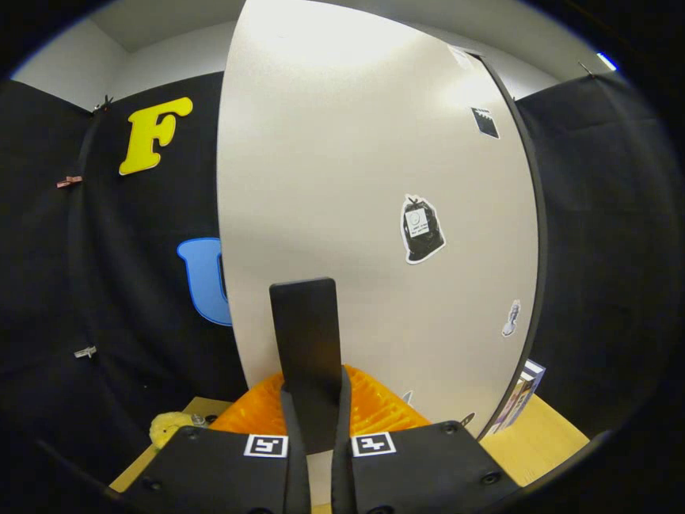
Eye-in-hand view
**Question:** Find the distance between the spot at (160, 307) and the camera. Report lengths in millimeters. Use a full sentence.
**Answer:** In camera coordinates, the spot at (160, 307) has a depth of 591 millimeters.

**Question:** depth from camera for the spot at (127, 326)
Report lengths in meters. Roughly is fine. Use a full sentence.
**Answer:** The spot at (127, 326) appears at a camera distance of 0.55 meters.

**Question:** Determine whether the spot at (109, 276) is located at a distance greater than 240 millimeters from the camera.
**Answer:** yes

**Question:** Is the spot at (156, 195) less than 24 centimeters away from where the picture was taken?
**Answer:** no

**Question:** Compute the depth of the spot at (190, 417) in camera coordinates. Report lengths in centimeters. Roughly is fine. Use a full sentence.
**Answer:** The camera is separated from the spot at (190, 417) by 41 centimeters.

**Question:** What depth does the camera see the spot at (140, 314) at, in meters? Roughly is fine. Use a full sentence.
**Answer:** From the viewpoint of this photo, the spot at (140, 314) is 0.57 meters away.

